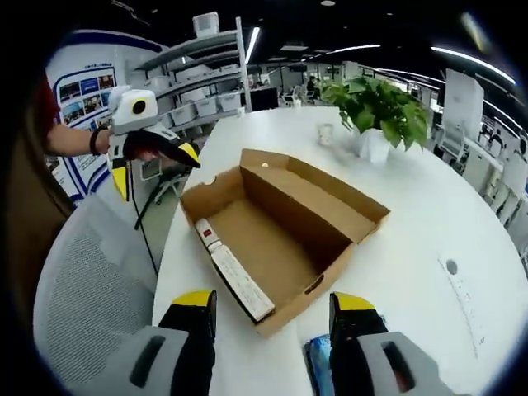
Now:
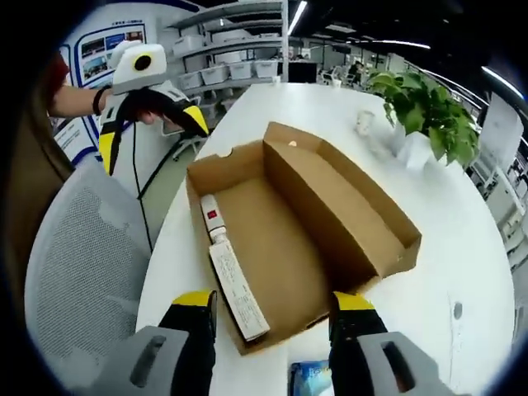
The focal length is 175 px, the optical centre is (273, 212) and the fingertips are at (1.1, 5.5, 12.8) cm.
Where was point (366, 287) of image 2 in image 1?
[346, 254]
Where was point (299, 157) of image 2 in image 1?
[272, 175]
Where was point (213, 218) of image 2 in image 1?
[208, 235]
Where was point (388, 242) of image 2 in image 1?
[361, 223]
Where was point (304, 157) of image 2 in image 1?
[277, 173]
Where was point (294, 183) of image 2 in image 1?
[273, 195]
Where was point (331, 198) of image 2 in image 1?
[306, 200]
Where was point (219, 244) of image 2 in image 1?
[218, 252]
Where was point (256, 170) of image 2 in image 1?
[239, 192]
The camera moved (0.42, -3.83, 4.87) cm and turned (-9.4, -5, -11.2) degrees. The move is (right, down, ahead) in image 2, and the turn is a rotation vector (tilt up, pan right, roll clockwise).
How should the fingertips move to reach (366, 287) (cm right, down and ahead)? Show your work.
In image 1: (346, 254)
Lens distortion: too large to triangulate
Estimated depth ~ 14.1 cm
Right of the camera ~ 9.1 cm
Down from the camera ~ 7.2 cm
Offset = (right, down, depth) - fingertips = (9.1, 7.2, 14.1) - (1.1, 5.5, 12.8) = (8.0, 1.7, 1.3) cm
Between the fingers? no
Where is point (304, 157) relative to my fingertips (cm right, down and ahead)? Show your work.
In image 1: (277, 173)
Lens distortion: too large to triangulate
Estimated depth ~ 32.4 cm
Right of the camera ~ 6.2 cm
Down from the camera ~ -10.8 cm
Offset = (right, down, depth) - fingertips = (6.2, -10.8, 32.4) - (1.1, 5.5, 12.8) = (5.1, -16.3, 19.6) cm
Between the fingers? no
